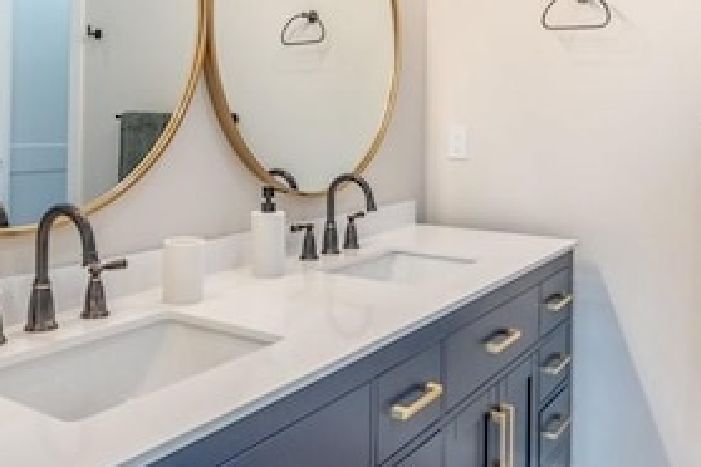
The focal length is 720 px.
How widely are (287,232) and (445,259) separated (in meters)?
0.44

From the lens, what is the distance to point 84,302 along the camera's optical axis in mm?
1301

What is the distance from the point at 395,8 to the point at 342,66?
0.36 metres

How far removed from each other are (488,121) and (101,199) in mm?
1405

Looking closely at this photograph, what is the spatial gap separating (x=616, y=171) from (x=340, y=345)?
53.1 inches

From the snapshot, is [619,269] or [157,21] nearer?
[157,21]

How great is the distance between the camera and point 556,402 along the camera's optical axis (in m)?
2.10

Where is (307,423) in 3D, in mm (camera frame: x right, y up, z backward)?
(-62, -255, -1055)

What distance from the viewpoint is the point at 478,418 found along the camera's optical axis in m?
1.60

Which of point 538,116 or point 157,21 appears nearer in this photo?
point 157,21

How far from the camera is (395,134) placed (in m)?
2.33

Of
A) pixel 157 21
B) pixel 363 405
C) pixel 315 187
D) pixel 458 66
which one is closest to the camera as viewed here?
pixel 363 405

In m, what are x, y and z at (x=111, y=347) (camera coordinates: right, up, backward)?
(-0.41, -0.19, -1.25)

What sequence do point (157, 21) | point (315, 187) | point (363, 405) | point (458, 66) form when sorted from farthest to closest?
point (458, 66)
point (315, 187)
point (157, 21)
point (363, 405)

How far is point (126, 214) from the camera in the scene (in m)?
1.44

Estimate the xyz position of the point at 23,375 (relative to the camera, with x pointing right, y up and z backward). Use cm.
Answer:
(-49, -21, -111)

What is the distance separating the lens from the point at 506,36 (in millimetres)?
2294

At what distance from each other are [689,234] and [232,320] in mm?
1422

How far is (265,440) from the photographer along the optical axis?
98 centimetres

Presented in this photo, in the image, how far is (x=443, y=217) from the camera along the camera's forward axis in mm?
2501

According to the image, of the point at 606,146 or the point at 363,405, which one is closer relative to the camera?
the point at 363,405

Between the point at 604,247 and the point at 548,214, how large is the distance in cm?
18

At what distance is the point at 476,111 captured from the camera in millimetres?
2388
